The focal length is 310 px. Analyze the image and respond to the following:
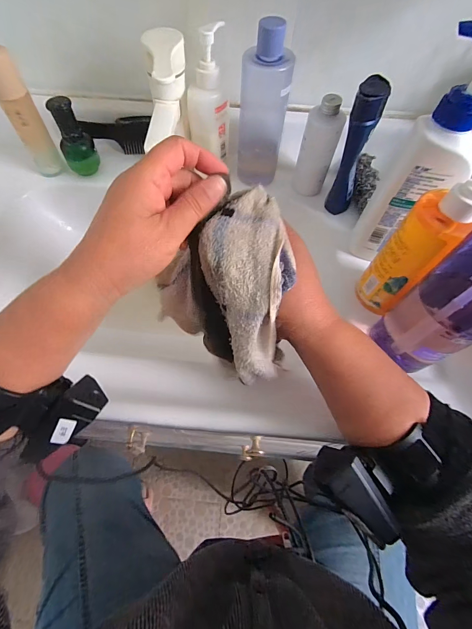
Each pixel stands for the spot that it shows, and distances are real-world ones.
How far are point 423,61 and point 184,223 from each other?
45.7 centimetres

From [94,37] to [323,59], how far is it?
336mm

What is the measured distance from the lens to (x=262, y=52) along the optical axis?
0.327 meters

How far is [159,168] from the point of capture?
0.642 feet

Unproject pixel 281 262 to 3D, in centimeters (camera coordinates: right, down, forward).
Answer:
(3.3, -4.1, 23.0)

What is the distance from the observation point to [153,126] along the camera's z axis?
0.356 metres

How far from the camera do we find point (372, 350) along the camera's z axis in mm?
247

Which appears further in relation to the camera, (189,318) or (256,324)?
(189,318)

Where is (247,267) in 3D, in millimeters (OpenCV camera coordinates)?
(8, -37, 226)

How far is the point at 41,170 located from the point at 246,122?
1.070 ft

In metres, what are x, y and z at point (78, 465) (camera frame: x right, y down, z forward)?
(-0.280, 0.261, 0.553)

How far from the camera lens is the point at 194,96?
36.9cm

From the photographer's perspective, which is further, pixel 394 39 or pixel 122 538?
pixel 122 538

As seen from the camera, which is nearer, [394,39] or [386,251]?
[386,251]

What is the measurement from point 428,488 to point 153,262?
0.797 feet

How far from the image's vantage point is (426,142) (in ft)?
0.903

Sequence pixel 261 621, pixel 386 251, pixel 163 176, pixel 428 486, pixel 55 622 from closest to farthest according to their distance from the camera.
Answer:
pixel 163 176
pixel 428 486
pixel 261 621
pixel 386 251
pixel 55 622

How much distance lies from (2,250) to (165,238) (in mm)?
351

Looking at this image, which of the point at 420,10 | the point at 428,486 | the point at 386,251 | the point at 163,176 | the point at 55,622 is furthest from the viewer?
the point at 55,622

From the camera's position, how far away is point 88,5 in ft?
1.220

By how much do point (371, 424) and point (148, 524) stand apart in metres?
0.482

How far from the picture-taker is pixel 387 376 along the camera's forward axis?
241 millimetres

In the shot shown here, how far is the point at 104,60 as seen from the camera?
1.403ft
